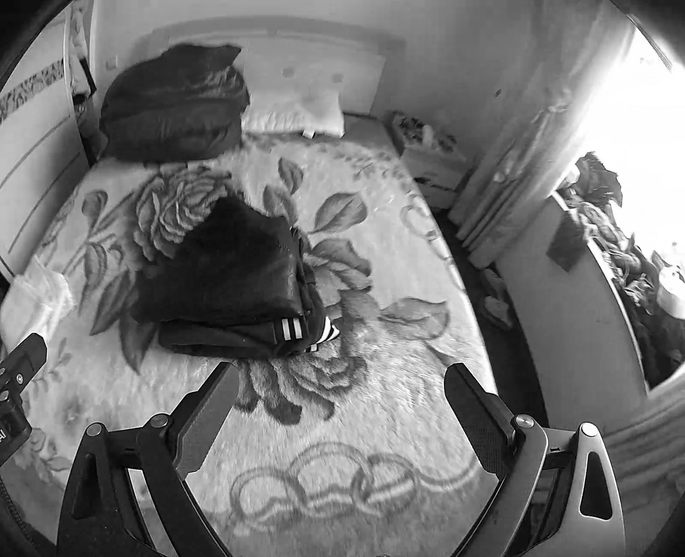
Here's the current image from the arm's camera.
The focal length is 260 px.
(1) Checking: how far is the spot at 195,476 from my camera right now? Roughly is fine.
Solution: Around 34 cm
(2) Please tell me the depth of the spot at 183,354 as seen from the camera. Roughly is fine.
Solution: Around 47 cm
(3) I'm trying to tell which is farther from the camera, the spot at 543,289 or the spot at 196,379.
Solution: The spot at 543,289
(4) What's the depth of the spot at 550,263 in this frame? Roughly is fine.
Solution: Around 119 cm
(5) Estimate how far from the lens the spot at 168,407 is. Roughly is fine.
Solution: Around 40 cm
